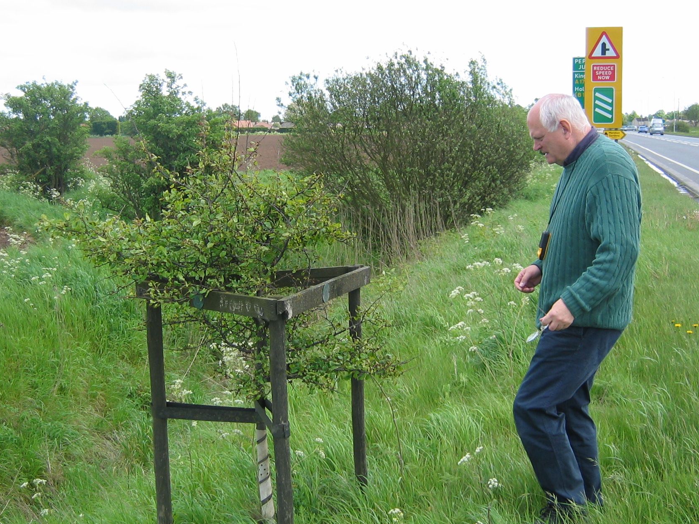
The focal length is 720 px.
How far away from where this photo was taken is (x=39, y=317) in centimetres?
763

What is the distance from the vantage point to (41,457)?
18.9ft

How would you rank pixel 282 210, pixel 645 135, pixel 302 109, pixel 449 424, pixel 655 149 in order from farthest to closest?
pixel 645 135 → pixel 655 149 → pixel 302 109 → pixel 449 424 → pixel 282 210

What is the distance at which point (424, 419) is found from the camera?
4195 millimetres

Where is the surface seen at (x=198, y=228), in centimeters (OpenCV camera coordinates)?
(-59, -13, 282)

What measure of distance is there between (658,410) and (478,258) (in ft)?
16.9

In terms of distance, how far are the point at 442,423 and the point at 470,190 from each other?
9587 millimetres

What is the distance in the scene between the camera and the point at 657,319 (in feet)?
18.0

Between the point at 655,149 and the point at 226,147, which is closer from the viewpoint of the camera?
the point at 226,147

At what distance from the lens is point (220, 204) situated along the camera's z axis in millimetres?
2852

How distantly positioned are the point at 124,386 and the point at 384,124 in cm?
726

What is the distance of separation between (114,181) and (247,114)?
11042 millimetres

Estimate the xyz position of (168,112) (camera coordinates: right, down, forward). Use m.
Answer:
(-3.44, -2.83, 13.68)

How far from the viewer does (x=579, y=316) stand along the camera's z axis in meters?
2.81

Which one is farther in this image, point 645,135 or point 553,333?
point 645,135

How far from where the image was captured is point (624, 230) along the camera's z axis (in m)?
2.74

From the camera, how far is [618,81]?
9249mm

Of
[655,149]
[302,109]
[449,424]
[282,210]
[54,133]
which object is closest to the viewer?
[282,210]

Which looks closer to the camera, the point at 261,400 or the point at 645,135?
the point at 261,400

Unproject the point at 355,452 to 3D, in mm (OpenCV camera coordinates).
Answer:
(28, 900, 3413)

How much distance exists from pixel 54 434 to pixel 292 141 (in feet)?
28.4

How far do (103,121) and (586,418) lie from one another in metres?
14.5

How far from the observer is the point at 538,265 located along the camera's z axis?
3387mm
